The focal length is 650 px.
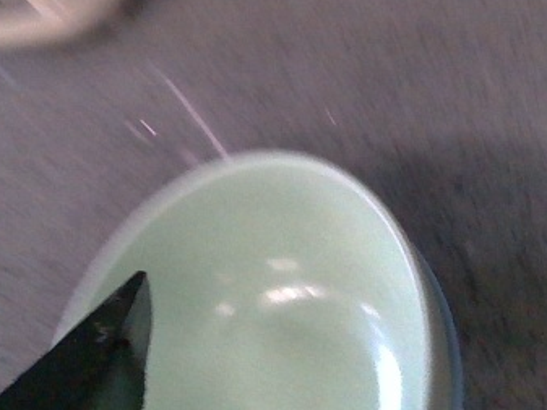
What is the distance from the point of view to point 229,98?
0.320 metres

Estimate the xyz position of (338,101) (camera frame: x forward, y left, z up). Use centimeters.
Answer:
(29.1, -3.0, 4.8)

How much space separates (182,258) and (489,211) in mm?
115

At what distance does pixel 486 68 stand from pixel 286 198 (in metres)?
0.114

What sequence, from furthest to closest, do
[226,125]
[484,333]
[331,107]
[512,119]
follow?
[226,125], [331,107], [512,119], [484,333]

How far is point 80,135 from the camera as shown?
352 millimetres

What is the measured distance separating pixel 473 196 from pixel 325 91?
88 millimetres

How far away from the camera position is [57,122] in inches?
14.32

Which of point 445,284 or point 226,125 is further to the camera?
point 226,125

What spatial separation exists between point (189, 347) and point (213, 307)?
0.017 m

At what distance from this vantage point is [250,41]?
330mm

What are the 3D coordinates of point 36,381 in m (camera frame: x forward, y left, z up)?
(0.077, 0.027, -0.020)

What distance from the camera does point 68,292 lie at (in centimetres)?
30.9

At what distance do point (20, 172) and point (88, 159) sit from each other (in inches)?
1.80

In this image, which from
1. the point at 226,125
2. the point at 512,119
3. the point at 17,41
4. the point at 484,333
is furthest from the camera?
the point at 17,41

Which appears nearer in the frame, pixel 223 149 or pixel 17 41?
pixel 223 149

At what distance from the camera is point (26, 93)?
1.265ft

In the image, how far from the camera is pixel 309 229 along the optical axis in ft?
0.722

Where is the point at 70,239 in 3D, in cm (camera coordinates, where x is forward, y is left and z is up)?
(32.3, 10.0, -1.6)

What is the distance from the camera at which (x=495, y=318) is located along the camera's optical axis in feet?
0.740

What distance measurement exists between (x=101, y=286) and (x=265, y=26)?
167mm

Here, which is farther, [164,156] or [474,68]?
[164,156]

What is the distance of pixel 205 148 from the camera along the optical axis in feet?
1.026
